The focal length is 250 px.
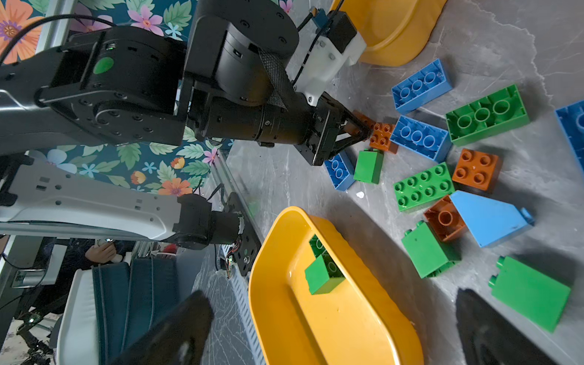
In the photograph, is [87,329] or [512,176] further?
[87,329]

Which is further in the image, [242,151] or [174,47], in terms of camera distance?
[242,151]

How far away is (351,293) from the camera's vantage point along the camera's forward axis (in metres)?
0.318

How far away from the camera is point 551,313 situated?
0.491 feet

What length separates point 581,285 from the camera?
158mm

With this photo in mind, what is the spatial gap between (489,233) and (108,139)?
318 millimetres

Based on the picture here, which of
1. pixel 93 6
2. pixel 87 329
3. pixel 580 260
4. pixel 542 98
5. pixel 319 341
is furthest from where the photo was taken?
pixel 87 329

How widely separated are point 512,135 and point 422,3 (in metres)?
0.164

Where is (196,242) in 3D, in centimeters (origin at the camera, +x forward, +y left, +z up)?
(49.8, 16.8, -10.0)

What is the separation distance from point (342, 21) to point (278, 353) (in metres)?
0.373

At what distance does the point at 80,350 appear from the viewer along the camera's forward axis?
2.136 ft

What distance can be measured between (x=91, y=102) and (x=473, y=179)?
312 millimetres

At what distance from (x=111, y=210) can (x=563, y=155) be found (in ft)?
1.762

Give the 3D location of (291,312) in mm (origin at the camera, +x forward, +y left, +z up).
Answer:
(388, -3, -178)

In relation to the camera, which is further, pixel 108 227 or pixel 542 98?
pixel 108 227

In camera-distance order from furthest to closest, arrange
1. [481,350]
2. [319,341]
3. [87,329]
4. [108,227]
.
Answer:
[87,329]
[108,227]
[319,341]
[481,350]

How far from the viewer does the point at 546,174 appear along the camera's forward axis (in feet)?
0.589

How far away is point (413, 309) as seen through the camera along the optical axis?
25.6cm

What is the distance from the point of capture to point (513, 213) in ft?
0.566

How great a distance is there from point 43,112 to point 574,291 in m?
0.408

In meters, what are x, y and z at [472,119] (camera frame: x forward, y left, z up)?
(0.213, -0.175, 0.057)

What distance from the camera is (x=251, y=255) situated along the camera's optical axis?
0.518 metres

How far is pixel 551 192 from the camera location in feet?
0.577
